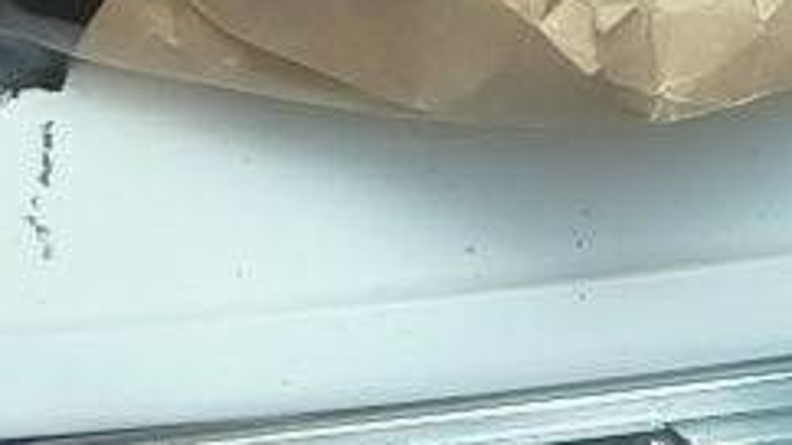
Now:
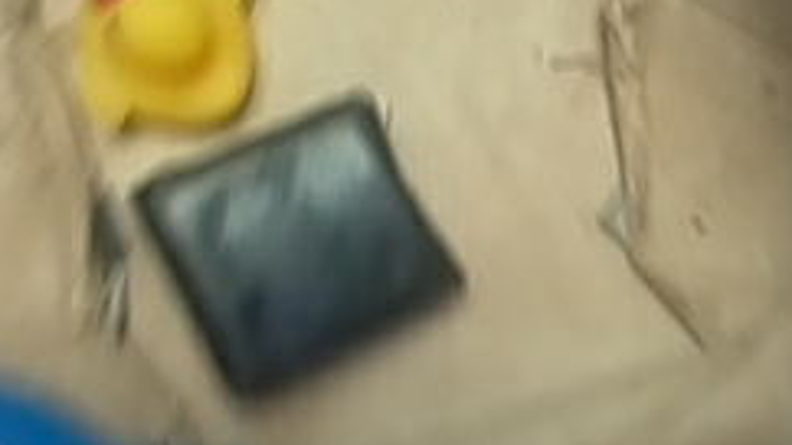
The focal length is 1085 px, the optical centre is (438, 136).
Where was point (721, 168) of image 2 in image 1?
out of view
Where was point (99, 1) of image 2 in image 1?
out of view
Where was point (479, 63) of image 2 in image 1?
out of view
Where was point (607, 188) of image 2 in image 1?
out of view
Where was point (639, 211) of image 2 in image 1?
out of view
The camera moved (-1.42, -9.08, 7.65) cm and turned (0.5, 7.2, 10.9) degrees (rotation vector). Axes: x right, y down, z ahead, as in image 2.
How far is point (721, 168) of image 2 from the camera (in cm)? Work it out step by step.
Same point in image 1: out of view, so can't triangulate
Depth: about 21.7 cm
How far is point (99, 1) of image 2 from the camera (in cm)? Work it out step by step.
Same point in image 1: out of view, so can't triangulate
Depth: about 18.4 cm
